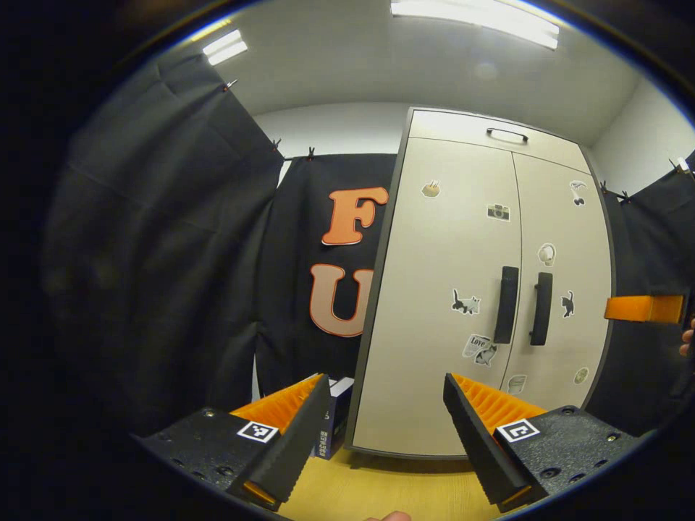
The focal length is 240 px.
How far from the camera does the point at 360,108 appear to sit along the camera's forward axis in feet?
6.03

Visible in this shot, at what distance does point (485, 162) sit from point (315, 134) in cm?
183.7

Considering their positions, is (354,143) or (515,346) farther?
(354,143)

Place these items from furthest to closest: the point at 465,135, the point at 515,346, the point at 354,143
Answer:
the point at 354,143 → the point at 465,135 → the point at 515,346

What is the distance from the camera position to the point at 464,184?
1.347 feet

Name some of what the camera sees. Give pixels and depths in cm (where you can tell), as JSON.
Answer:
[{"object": "wooden floor", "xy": [390, 492]}, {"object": "small box", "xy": [332, 420], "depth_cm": 42.6}, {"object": "handle", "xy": [508, 132], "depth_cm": 40.6}, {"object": "beige double-door shoe cabinet", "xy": [449, 290], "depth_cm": 37.5}]

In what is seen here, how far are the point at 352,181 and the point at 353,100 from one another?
166.4cm

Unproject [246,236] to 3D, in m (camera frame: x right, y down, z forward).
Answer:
(-0.541, -0.140, 1.144)

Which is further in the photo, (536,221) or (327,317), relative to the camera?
(327,317)

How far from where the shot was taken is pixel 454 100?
1.56 m

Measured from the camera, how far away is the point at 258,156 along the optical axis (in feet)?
3.64

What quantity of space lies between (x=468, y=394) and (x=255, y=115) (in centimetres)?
353.6

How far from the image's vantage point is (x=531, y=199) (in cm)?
34.9

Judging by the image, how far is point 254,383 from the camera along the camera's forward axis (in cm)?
106.2

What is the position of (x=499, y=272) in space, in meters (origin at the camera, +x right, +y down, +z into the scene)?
(0.271, 0.024, 0.352)

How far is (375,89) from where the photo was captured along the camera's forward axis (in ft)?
5.85

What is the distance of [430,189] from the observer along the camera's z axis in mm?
430

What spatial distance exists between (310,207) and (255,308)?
706 mm
